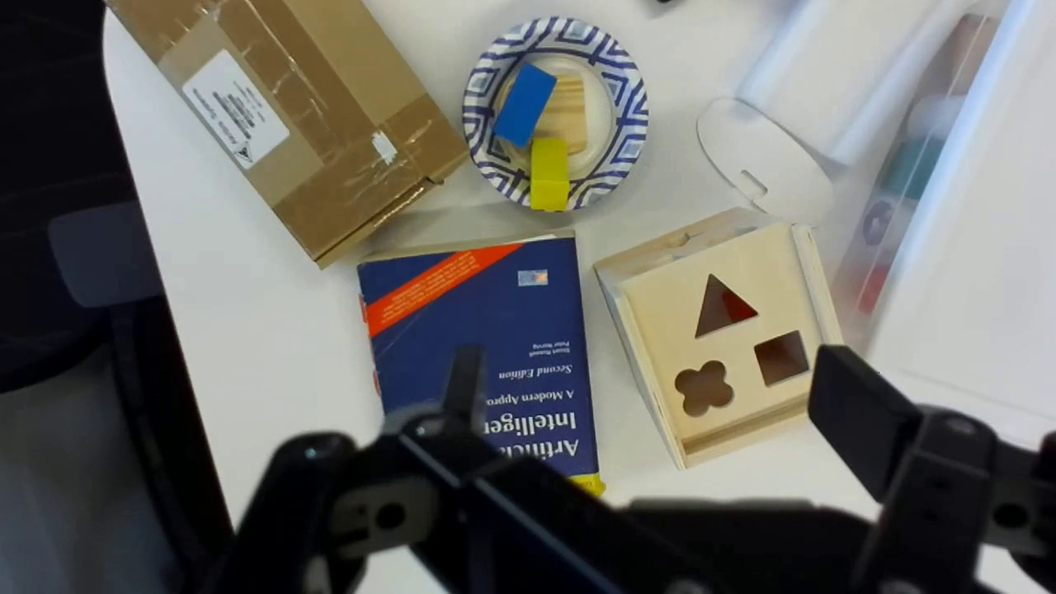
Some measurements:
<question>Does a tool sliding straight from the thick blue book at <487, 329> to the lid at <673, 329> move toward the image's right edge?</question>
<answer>yes</answer>
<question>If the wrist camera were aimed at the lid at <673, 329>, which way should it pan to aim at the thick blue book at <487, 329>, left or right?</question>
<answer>left</answer>
